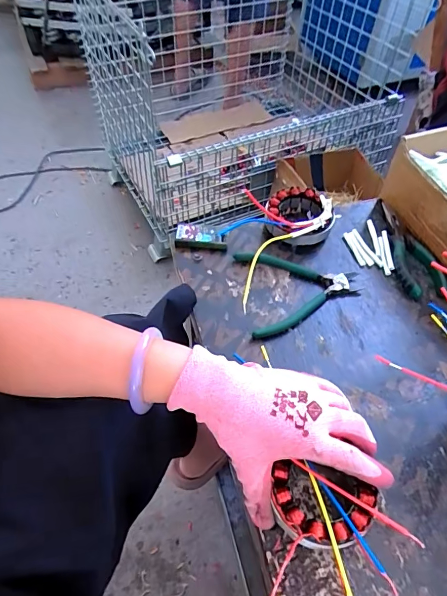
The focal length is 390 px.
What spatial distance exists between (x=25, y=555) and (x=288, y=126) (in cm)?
104.0

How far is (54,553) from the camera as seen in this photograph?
0.34 meters

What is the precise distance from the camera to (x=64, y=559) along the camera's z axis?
13.50 inches

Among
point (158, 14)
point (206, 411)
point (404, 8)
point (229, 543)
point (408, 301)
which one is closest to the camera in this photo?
point (206, 411)

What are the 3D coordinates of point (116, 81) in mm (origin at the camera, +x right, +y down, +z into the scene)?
(-318, -642, 1209)

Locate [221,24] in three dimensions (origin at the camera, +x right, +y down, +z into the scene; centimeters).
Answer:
(-0.5, -95.4, 143.1)

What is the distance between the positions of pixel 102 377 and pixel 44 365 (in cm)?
4.4

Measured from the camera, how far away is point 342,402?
31.7 cm

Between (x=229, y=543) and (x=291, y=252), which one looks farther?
(x=229, y=543)

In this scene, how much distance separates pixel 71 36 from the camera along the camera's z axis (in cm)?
189.0

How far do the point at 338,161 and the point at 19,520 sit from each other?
1107 mm

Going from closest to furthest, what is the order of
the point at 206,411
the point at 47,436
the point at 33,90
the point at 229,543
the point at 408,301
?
the point at 206,411 → the point at 47,436 → the point at 408,301 → the point at 229,543 → the point at 33,90

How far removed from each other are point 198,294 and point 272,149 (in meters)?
0.76

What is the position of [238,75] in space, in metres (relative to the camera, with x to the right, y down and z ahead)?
(0.055, -0.821, 1.503)

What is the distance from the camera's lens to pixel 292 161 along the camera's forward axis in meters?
1.07

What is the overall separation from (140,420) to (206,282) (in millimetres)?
178

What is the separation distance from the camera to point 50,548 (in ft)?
1.10

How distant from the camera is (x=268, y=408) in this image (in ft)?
0.93

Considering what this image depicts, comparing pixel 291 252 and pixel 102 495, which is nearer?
pixel 102 495

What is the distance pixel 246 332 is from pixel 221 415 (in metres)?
0.15

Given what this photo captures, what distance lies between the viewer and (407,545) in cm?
30.9

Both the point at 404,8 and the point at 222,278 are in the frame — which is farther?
the point at 404,8

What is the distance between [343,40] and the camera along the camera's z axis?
126.0 cm
